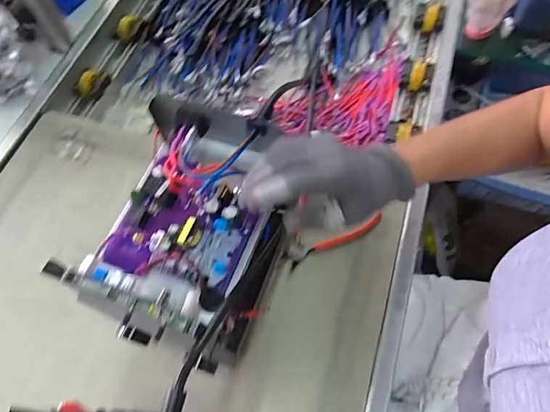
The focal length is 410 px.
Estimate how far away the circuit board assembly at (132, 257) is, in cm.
39.2
